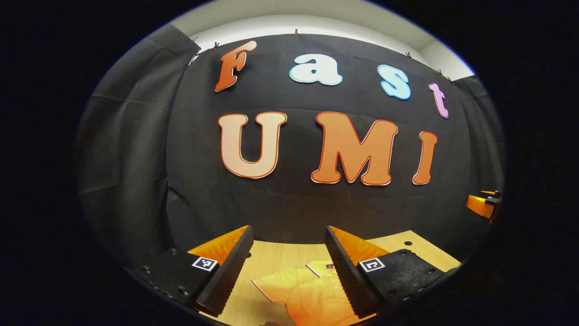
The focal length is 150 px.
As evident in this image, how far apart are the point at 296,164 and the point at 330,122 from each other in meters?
0.231

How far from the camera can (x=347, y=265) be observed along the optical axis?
72 millimetres

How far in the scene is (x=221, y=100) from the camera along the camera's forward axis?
60.5 centimetres

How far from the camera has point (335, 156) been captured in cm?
53.1

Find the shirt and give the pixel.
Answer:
(307,294)

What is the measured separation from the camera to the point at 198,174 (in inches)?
24.42

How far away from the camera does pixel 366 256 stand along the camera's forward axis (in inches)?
3.06

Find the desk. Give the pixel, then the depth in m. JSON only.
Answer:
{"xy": [271, 258], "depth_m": 0.537}

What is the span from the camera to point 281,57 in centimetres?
51.9

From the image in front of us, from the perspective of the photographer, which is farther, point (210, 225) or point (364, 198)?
point (210, 225)

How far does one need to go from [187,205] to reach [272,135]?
0.588 metres

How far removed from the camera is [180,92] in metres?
0.515

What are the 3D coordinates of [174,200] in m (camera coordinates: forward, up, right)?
(0.560, -0.195, -0.593)

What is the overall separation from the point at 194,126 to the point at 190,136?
0.068 metres

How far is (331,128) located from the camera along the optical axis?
20.43 inches

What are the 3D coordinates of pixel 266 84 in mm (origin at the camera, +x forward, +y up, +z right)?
(555, 427, -103)

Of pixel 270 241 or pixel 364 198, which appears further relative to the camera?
pixel 270 241

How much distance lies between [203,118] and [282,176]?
534 mm
